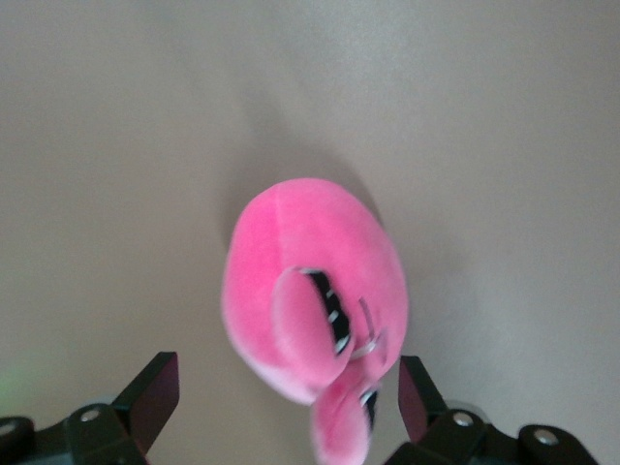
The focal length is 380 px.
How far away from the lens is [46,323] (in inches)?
17.01

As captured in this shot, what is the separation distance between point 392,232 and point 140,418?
0.276 meters

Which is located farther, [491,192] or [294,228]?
[491,192]

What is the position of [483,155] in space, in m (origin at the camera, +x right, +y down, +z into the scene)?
(0.148, -0.070, 0.324)

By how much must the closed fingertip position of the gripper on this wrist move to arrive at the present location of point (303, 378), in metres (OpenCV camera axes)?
(0.006, 0.010, 0.027)

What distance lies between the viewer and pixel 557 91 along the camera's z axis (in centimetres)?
30.6

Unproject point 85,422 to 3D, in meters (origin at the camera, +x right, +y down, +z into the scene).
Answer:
(-0.062, 0.051, 0.102)

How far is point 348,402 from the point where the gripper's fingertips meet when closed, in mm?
50

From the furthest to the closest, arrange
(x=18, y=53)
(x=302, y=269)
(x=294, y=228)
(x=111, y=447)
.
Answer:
(x=18, y=53), (x=294, y=228), (x=302, y=269), (x=111, y=447)

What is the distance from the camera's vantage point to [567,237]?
33.1cm

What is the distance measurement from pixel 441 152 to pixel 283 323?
0.737ft

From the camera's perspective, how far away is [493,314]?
0.356 m

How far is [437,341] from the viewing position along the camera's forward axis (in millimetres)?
371

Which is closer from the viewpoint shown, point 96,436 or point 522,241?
point 96,436

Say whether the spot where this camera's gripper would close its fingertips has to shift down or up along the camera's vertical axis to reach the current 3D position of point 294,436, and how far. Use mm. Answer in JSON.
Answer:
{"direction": "down", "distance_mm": 162}

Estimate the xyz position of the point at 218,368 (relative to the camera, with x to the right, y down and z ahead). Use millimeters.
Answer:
(-104, 145, 412)

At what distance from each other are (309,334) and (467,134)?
23.6 centimetres

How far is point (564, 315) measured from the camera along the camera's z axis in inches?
13.63

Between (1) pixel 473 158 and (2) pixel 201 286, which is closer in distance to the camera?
(1) pixel 473 158

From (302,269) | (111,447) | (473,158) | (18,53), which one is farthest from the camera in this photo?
(18,53)

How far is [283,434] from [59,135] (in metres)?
0.394

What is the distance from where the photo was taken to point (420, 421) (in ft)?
0.390

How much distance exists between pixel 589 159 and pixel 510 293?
0.133m

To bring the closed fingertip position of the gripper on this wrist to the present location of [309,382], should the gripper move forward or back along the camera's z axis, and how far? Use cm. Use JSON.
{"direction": "forward", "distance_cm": 2.6}

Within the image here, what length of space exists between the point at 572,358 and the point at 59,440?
1.343 feet

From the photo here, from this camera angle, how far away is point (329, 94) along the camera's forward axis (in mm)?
325

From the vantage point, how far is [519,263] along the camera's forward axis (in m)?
0.341
